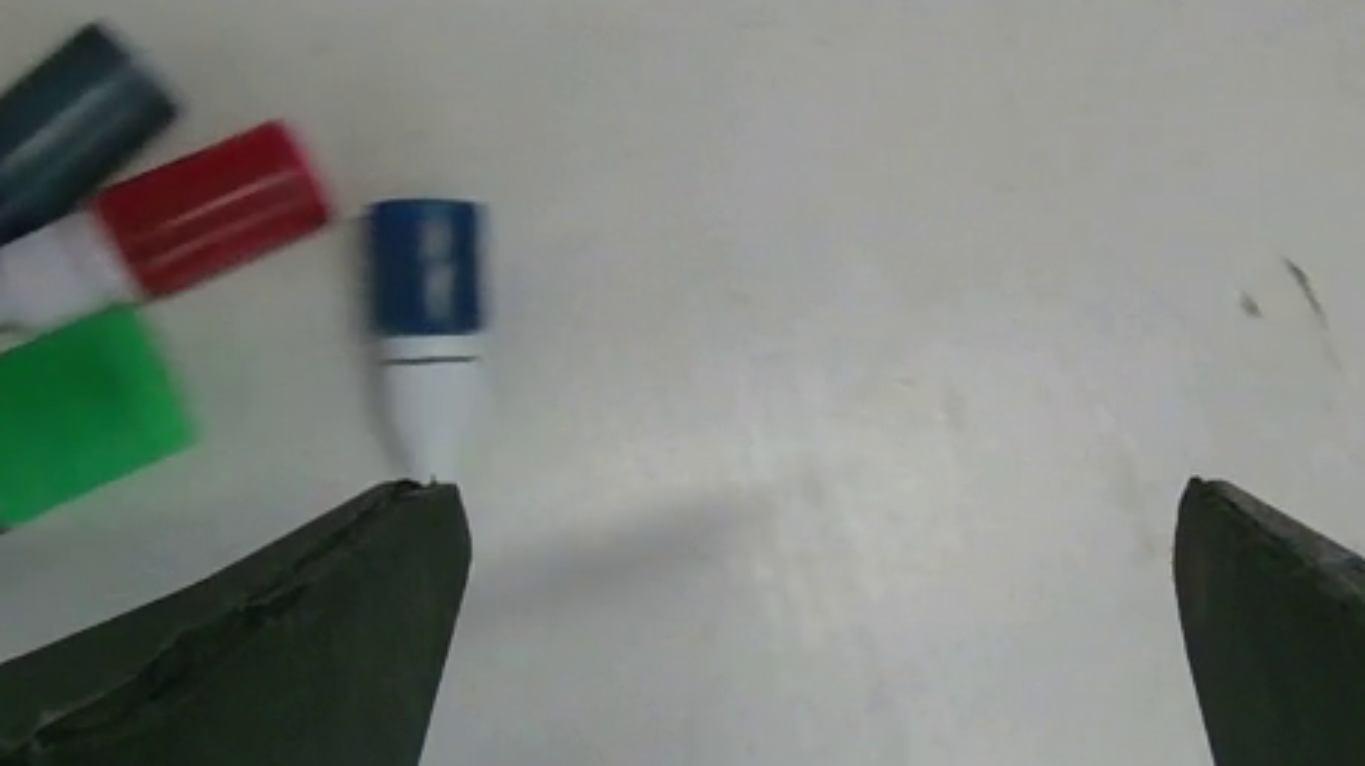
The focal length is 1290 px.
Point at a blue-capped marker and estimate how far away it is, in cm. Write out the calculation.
Location: (425, 233)
Opposite edges: (379, 340), (483, 338)
Apparent size = √((483 − 379)² + (340 − 338)²) = 104 px
Physical size ≈ 1.8 cm
Distance = focal length × physical size ÷ apparent size = 1290 × 1.8 ÷ 104 = 22.3 cm
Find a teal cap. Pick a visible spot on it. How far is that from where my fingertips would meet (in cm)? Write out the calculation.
Where the fingertips would meet: pixel (813, 513), depth ≈ 14.9 cm
Teal cap: pixel (60, 414), depth ≈ 20.4 cm
Forward = object depth − fingertip depth = 20.4 − 14.9 = 5.5 cm
Right of the fingertips ≈ -12.1 cm
Down from the fingertips ≈ -0.9 cm
Total distance = √(forward² + right² + down²) = √(5.5² + (-12.1)² + (-0.9)²) = 13.3 cm
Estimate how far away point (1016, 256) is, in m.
0.279
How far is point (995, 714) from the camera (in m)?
0.263
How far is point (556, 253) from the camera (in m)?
0.248
